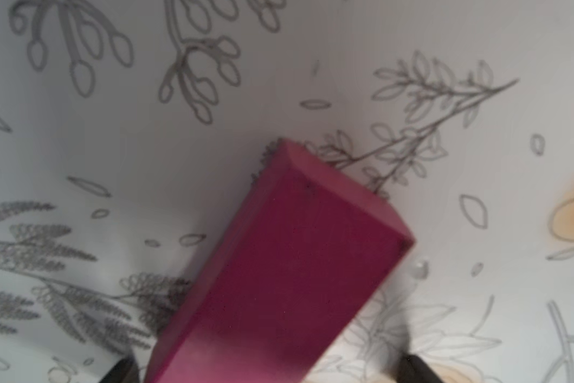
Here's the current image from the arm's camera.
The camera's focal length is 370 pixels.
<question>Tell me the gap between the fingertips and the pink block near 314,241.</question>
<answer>4.8cm</answer>
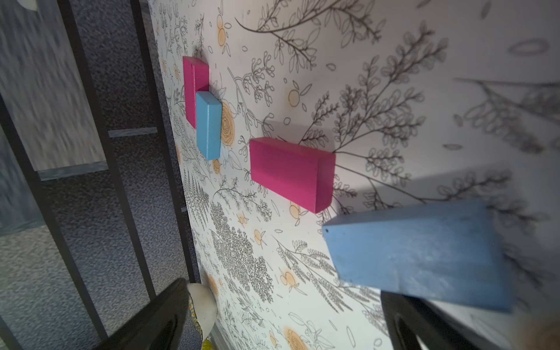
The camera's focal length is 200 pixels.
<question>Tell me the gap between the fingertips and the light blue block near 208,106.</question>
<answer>15.5cm</answer>
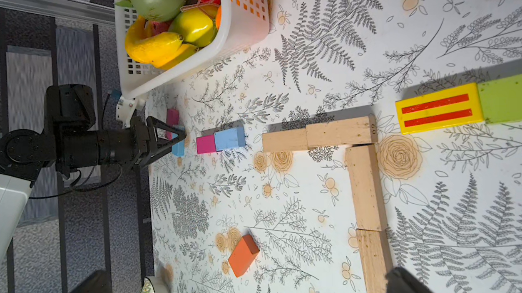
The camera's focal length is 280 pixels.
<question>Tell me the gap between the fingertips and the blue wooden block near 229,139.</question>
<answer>34.1cm</answer>
